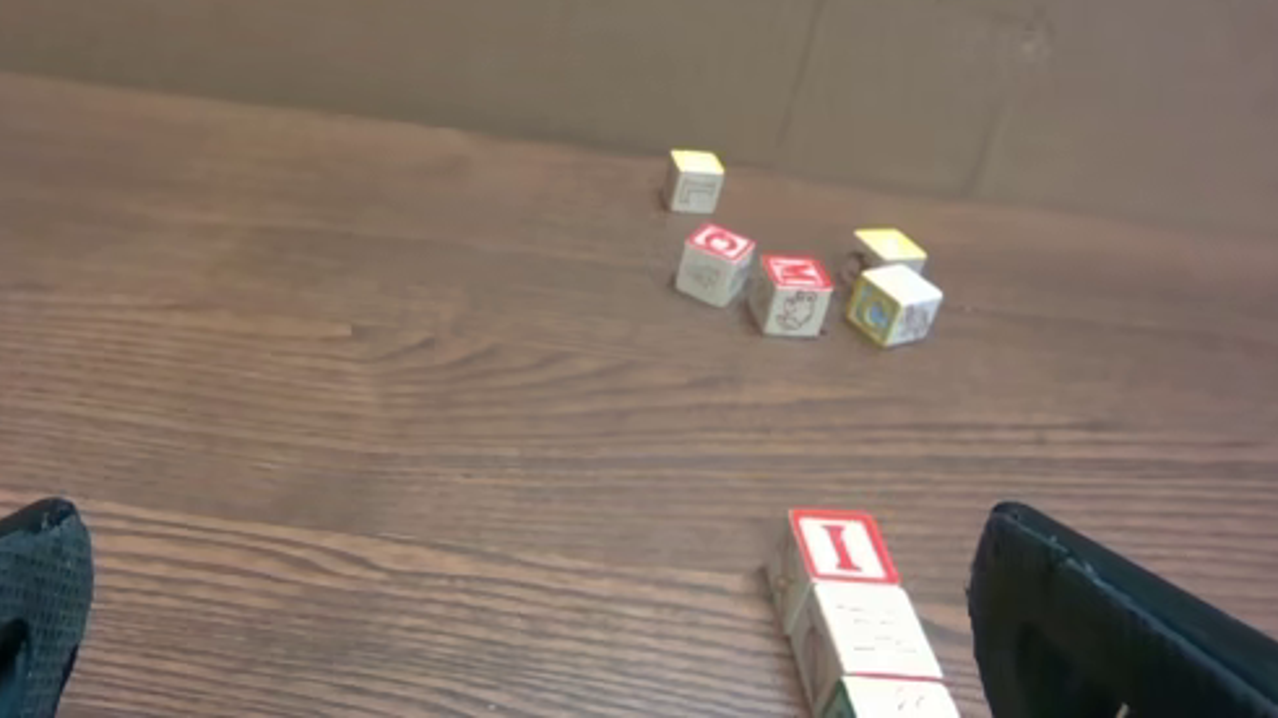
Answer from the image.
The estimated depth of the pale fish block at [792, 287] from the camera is 16.6 inches.
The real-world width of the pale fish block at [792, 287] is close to 1.5 inches.
